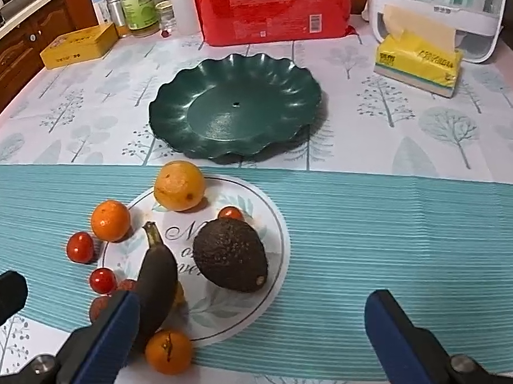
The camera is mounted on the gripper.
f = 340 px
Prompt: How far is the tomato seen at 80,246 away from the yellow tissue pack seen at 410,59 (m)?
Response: Approximately 0.519 meters.

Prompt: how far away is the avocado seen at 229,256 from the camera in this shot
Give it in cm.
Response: I'd say 28.1 centimeters.

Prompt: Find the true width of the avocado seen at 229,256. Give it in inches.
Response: Around 2.4 inches across.

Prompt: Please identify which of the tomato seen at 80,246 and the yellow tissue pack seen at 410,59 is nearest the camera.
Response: That's the tomato.

